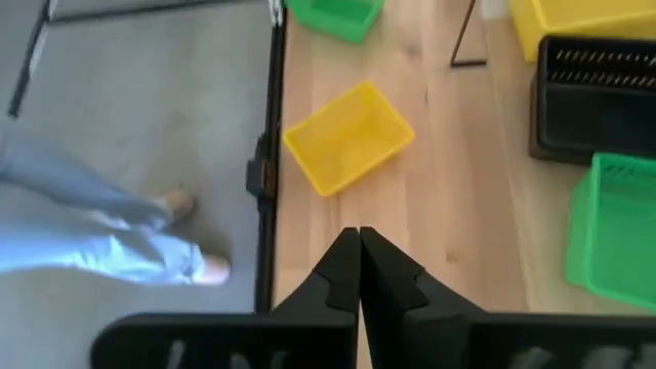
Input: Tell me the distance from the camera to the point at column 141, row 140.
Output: About 1.42 metres.
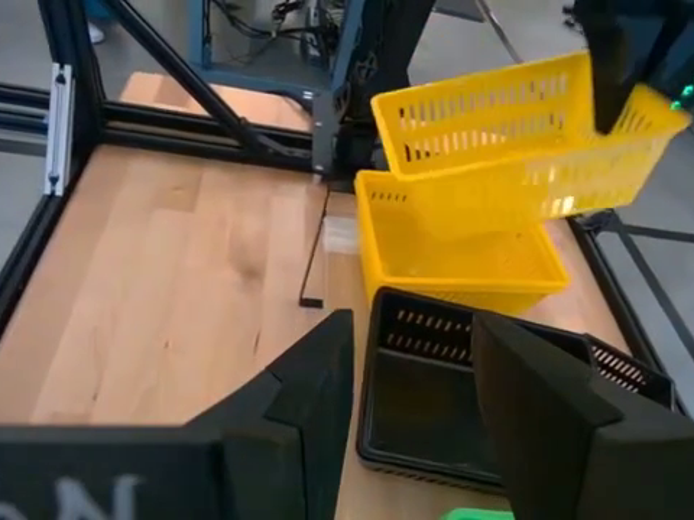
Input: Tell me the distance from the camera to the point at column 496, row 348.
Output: About 0.09 metres.
